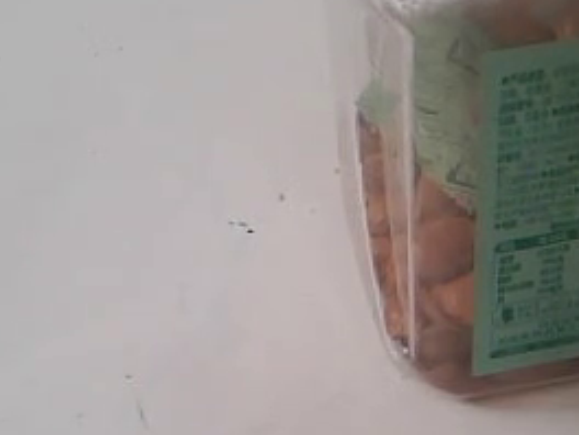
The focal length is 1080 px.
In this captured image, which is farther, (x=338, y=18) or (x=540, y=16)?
(x=338, y=18)

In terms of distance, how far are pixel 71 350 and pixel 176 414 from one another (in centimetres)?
3.7

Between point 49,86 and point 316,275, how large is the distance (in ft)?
0.43

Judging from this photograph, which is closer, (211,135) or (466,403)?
(466,403)

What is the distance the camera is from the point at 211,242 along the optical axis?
1.043 ft

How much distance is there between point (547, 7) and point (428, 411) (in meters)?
0.12

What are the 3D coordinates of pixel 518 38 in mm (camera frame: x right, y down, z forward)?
(41, -32, 191)

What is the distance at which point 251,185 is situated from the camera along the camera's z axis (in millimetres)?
335

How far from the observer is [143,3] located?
414 millimetres

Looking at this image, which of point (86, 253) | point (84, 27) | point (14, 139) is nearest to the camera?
point (86, 253)

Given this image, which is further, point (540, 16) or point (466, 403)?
point (466, 403)

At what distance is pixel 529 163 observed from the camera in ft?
0.69

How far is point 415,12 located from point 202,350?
12.6 cm

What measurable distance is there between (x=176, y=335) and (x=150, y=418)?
0.090 feet

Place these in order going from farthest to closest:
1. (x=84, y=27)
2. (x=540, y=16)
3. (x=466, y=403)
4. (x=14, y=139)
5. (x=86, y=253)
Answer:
(x=84, y=27)
(x=14, y=139)
(x=86, y=253)
(x=466, y=403)
(x=540, y=16)

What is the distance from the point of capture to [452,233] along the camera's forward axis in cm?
22.7

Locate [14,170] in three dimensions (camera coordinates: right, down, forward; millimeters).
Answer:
(-85, -14, 349)

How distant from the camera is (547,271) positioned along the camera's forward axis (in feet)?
0.76

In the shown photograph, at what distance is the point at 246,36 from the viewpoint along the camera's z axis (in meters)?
0.39

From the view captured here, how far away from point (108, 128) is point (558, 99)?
195mm

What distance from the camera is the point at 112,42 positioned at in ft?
1.30

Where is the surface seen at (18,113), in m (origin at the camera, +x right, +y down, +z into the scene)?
(-0.088, -0.034, 0.371)

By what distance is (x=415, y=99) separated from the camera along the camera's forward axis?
0.680 ft
